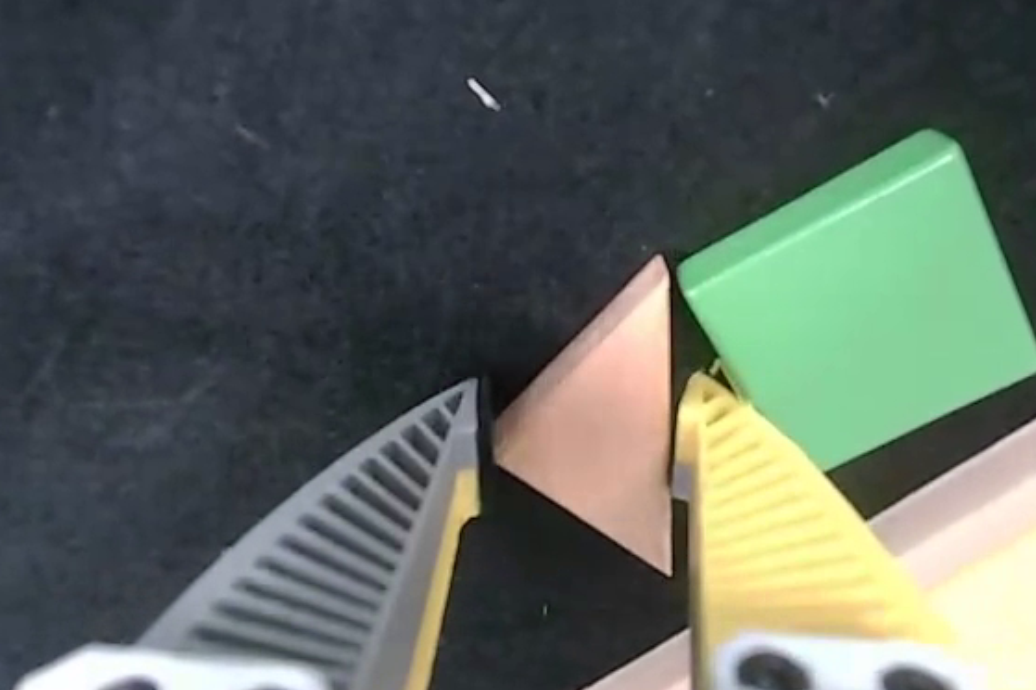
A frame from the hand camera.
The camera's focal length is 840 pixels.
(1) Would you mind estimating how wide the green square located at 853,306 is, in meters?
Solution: Approximately 0.036 m.
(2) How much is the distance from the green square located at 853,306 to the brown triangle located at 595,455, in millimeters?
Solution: Roughly 39 mm in a straight line.
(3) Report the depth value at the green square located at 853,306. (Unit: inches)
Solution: The green square located at 853,306 sits about 4.2 in away.
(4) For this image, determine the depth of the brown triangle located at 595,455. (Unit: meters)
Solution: I'd estimate 0.116 m.
